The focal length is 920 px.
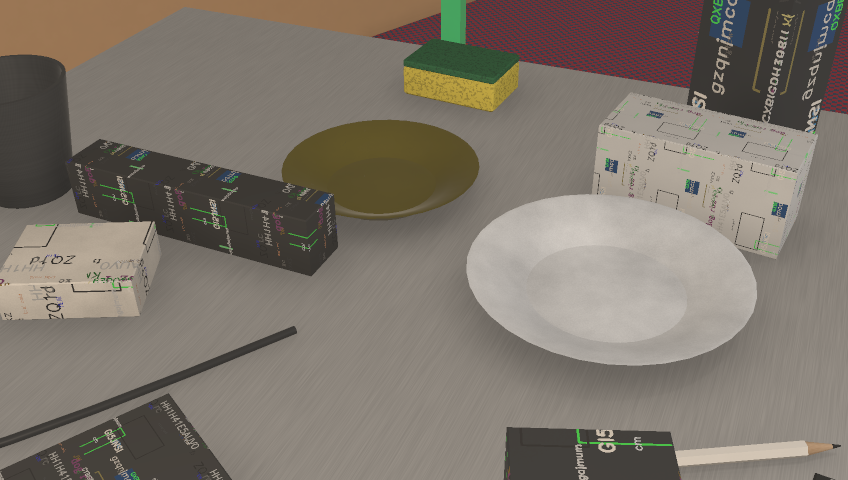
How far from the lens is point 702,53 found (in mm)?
692

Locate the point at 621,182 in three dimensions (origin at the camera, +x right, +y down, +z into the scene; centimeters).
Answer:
(14.2, -4.1, 65.8)

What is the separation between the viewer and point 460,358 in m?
0.546

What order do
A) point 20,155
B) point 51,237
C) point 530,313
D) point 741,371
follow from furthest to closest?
point 20,155 > point 51,237 > point 530,313 > point 741,371

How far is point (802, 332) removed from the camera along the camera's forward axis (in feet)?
1.843

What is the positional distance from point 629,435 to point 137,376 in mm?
302

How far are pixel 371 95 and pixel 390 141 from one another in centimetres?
11.3

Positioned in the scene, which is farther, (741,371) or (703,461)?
(741,371)

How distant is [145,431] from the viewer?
1.435 ft

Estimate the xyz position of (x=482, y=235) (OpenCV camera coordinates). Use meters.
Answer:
(0.039, -0.003, 0.615)

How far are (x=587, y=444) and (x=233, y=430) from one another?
218mm

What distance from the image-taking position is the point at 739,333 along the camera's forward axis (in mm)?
562

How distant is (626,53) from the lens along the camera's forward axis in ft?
10.525

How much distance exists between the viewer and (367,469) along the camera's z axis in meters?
0.477

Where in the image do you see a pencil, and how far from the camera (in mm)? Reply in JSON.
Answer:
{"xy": [750, 453], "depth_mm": 473}

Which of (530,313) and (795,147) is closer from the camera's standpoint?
(530,313)

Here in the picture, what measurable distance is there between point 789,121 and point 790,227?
0.089 metres

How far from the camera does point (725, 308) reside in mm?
559
